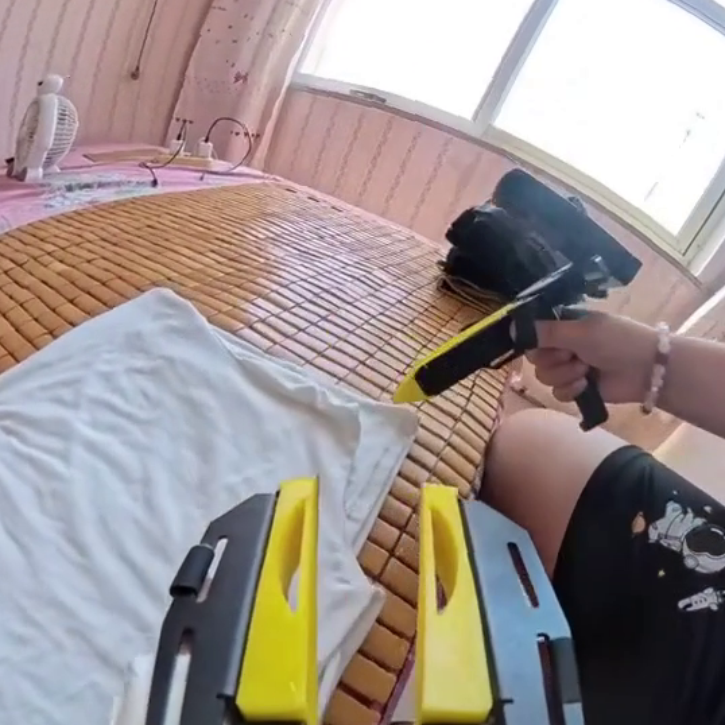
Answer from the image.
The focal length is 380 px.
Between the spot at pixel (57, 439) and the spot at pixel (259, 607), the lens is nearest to the spot at pixel (259, 607).
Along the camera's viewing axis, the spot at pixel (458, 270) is 70 cm out.
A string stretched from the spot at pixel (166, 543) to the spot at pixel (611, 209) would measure 160 cm.
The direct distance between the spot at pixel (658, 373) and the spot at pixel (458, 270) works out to 49 cm.
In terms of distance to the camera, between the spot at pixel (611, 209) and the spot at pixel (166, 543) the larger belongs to the spot at pixel (611, 209).
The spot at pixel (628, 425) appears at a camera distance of 132 cm.
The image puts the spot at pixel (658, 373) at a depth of 24 cm.
